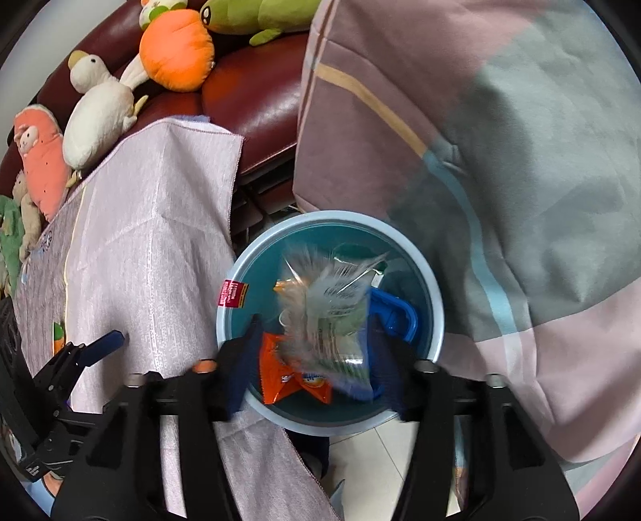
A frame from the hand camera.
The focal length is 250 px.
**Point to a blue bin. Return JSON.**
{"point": [434, 304]}

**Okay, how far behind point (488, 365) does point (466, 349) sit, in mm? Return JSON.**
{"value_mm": 42}

